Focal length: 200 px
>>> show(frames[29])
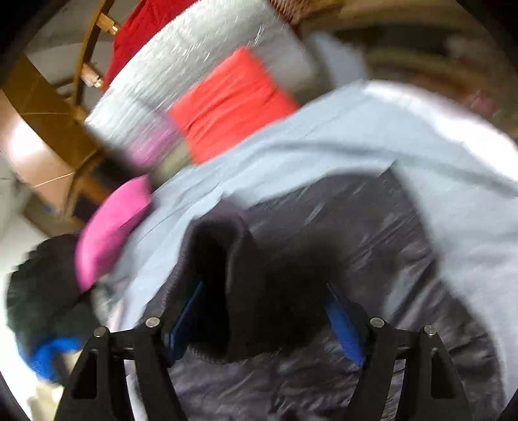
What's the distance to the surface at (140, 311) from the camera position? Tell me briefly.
About 39.1 cm.
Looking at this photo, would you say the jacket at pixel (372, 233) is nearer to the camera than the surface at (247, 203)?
Yes
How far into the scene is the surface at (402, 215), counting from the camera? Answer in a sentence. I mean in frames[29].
It's 14.7 cm away.
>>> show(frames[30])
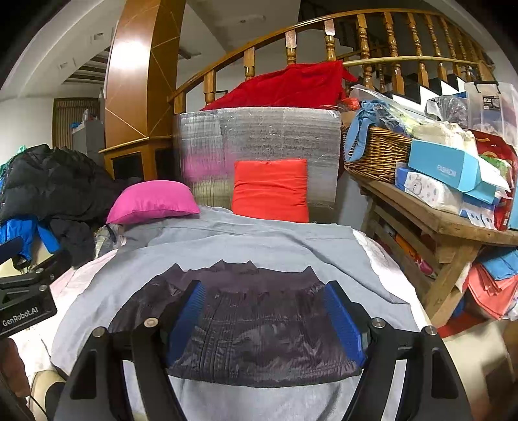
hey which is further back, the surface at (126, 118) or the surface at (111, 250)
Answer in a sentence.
I'd go with the surface at (126, 118).
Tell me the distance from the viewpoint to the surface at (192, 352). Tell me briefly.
Depth: 27.6 cm.
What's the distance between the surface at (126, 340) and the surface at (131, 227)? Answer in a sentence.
I get 85.7 cm.
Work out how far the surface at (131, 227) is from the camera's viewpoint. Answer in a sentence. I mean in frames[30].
The surface at (131, 227) sits about 74.0 cm away.
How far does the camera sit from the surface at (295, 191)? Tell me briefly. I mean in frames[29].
27.0 cm, roughly.
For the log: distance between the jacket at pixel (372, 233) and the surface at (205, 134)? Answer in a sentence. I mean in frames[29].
I'd say 65.2 cm.
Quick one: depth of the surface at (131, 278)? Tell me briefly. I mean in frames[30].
Somewhere near 52.7 cm.
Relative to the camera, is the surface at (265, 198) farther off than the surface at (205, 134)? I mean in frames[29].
No
